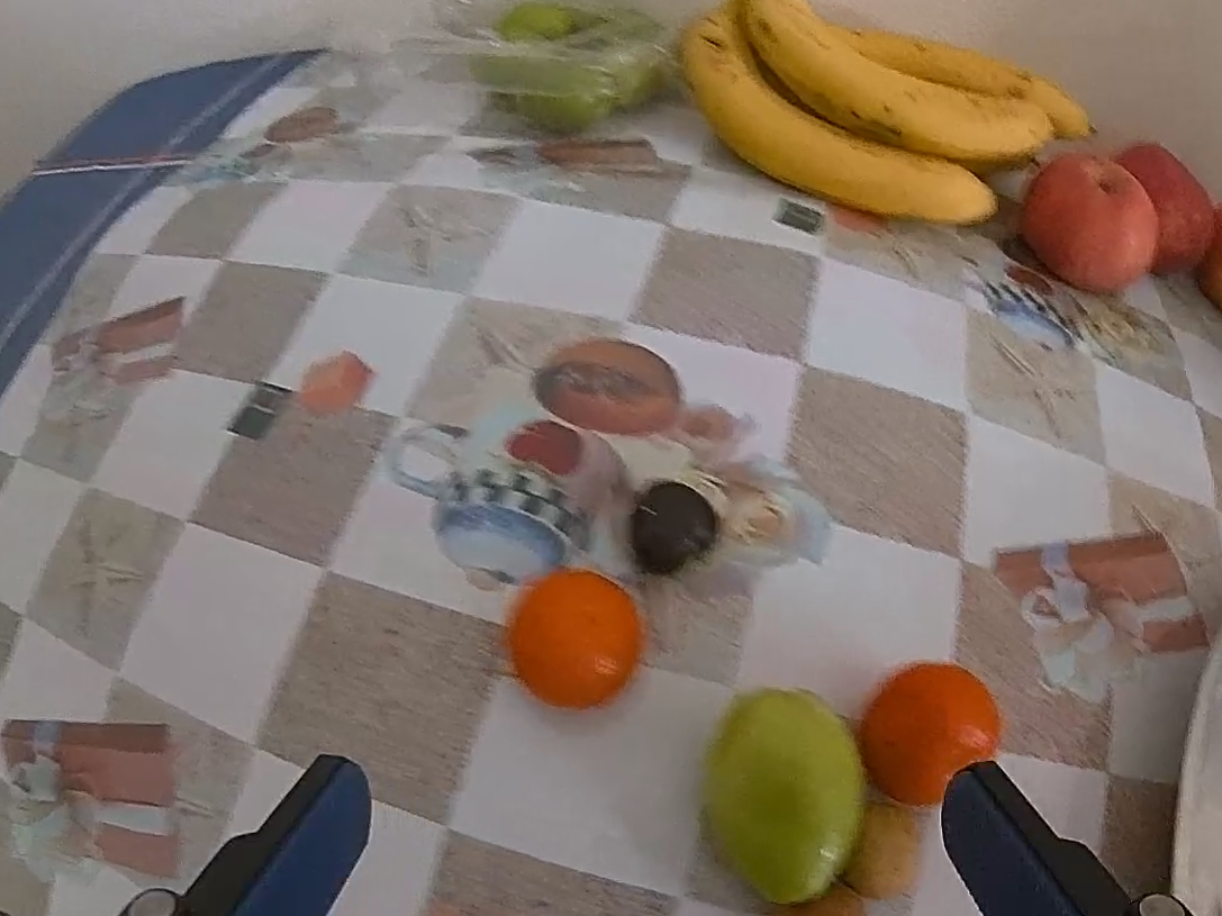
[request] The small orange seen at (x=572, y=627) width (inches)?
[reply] 1.4 in
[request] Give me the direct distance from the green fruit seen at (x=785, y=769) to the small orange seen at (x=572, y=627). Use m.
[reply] 0.062 m
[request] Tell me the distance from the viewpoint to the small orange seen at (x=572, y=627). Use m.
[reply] 0.170 m
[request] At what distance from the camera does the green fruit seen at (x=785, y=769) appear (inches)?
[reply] 5.9 in
